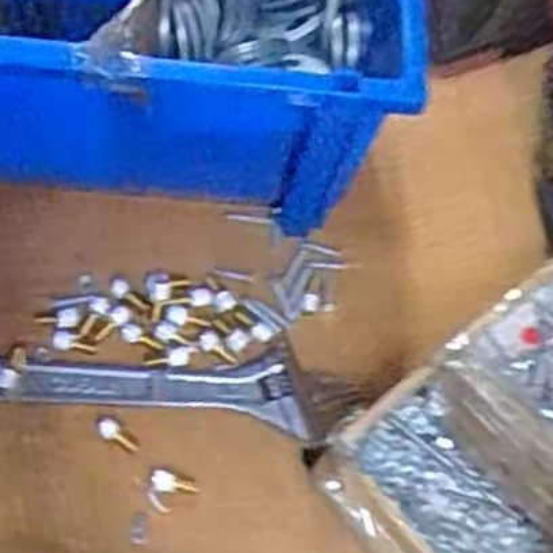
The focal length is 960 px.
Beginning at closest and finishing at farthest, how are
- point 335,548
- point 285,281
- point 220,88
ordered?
point 220,88 < point 335,548 < point 285,281

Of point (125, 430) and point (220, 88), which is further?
point (125, 430)

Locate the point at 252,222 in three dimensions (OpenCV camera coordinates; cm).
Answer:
(-1.7, -3.6, 65.5)

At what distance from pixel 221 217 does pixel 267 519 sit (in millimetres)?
202

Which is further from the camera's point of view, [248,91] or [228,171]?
[228,171]

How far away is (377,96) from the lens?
1.667ft

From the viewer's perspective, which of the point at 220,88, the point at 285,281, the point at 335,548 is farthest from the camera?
the point at 285,281

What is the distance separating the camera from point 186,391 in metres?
0.600

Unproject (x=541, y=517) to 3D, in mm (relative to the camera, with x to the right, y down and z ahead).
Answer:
(156, 143, 589)

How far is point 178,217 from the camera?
64.2 centimetres

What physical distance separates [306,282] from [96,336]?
0.143 metres

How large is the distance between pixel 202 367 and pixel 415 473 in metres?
0.146

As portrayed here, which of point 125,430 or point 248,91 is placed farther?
point 125,430

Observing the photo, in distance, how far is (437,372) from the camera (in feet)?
1.839

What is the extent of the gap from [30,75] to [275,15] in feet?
0.635

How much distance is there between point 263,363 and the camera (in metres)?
0.613

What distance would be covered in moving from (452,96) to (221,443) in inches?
12.54

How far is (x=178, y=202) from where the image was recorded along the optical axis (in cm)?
64.7

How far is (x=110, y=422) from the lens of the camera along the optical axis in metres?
0.582

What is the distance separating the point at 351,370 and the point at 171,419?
4.68 inches

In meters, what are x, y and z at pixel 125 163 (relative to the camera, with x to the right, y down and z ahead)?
(-0.091, -0.068, 0.572)

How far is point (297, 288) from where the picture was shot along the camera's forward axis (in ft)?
2.086

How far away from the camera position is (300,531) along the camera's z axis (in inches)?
22.64
